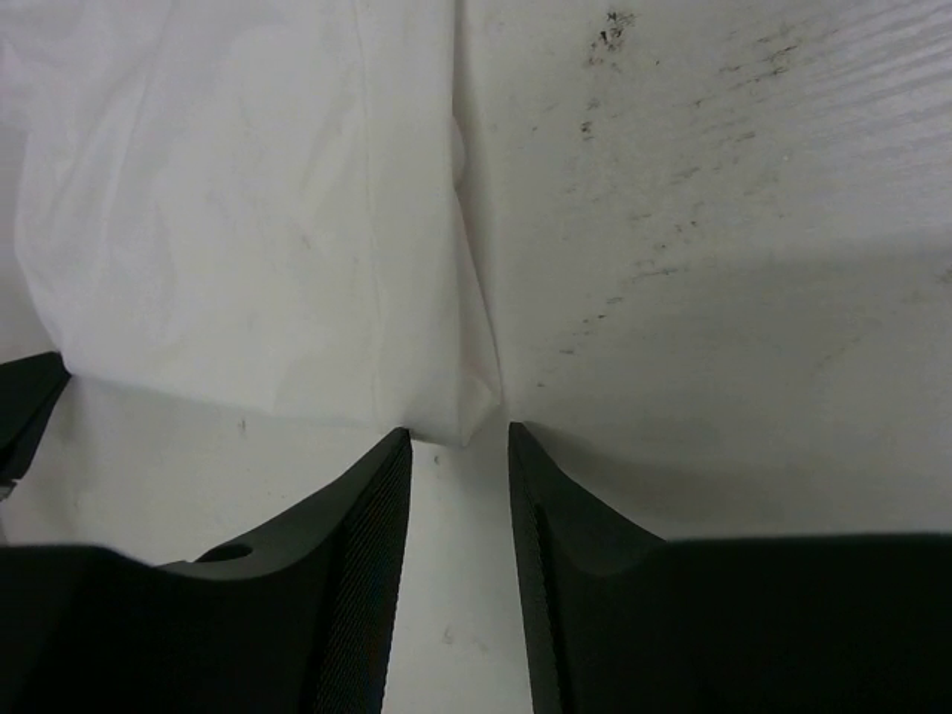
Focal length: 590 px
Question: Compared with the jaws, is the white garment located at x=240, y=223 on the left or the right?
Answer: left

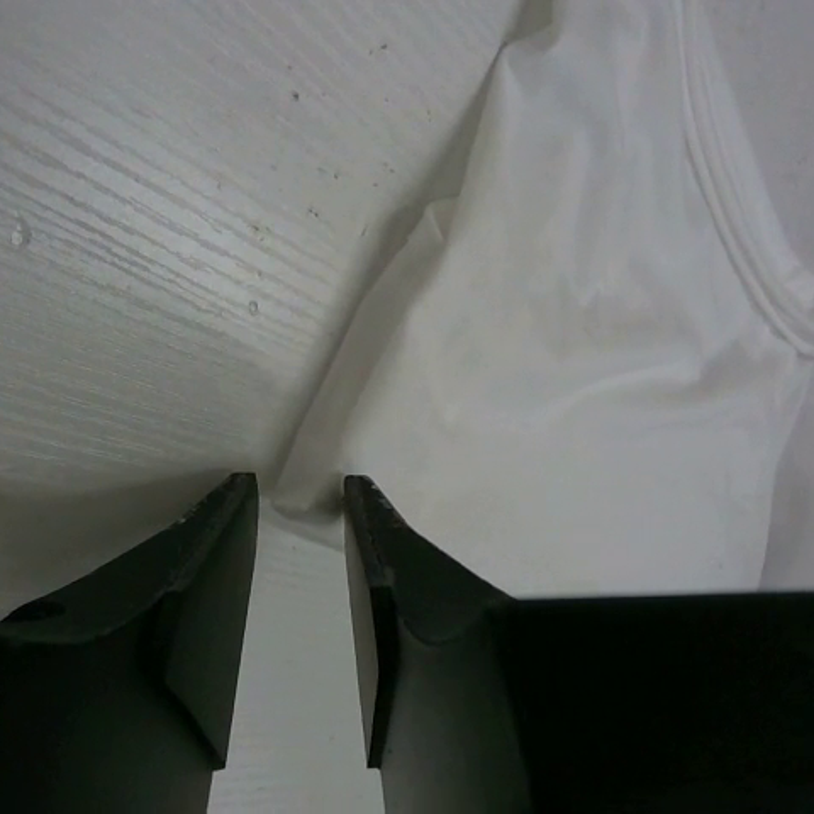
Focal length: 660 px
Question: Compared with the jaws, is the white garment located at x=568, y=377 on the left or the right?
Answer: right

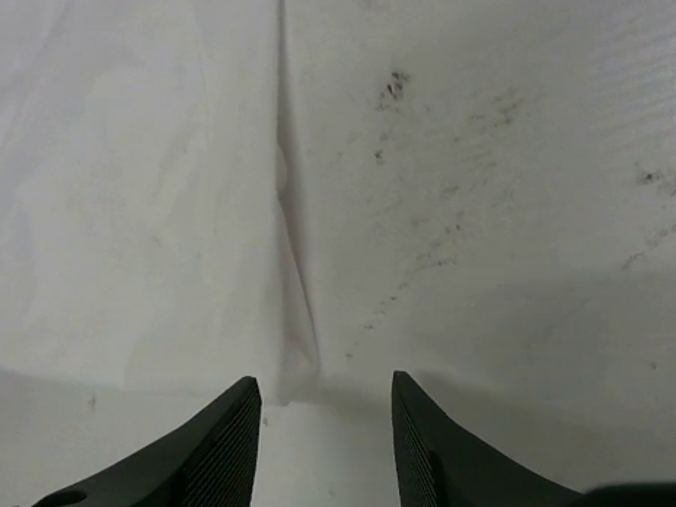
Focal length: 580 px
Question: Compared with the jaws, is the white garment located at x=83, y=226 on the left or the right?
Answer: left

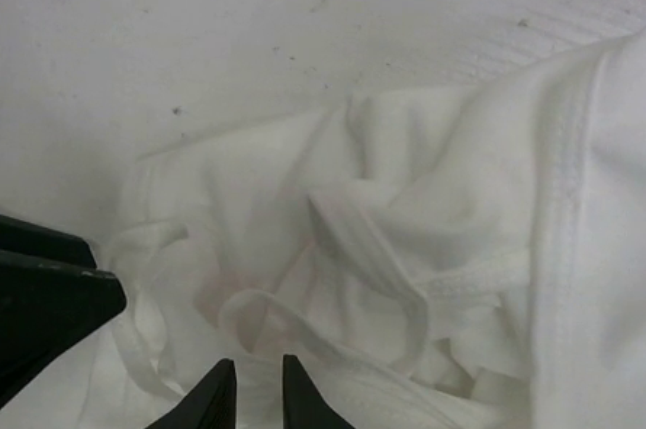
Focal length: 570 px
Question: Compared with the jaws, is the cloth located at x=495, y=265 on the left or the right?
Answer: right

